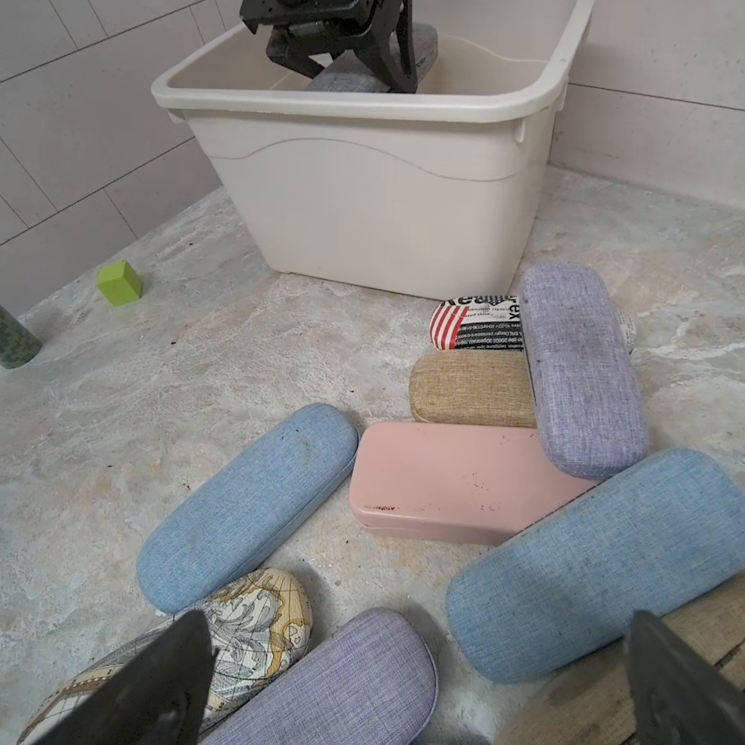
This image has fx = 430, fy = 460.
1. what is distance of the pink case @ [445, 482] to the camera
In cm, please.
28.0
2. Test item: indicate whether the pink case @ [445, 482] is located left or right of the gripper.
right
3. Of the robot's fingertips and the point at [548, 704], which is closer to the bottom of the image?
the point at [548, 704]
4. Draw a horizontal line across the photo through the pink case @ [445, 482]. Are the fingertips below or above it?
below
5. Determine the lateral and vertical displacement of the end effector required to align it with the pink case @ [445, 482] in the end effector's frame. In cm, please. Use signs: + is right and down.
2.0, 9.0
